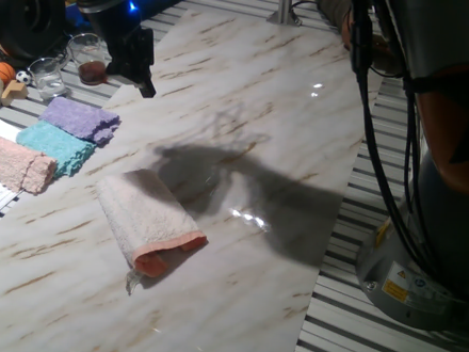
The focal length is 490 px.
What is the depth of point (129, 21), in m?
0.73
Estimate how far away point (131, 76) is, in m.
0.78
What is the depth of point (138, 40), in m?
0.78
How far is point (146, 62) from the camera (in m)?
0.81
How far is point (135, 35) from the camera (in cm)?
77.7
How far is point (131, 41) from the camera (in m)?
0.77
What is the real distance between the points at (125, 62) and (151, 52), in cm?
6.8
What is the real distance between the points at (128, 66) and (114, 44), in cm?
5.6
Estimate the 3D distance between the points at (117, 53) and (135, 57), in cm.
3.6
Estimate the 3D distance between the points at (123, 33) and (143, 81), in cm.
10.1
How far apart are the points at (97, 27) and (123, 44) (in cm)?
4.5
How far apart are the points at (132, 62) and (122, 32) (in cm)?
6.0
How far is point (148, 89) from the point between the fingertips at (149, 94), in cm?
2.4
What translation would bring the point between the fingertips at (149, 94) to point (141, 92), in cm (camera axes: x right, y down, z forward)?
-1.2, 0.1, -2.1
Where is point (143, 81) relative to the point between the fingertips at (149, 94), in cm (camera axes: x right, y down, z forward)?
-0.7, -1.5, -3.2
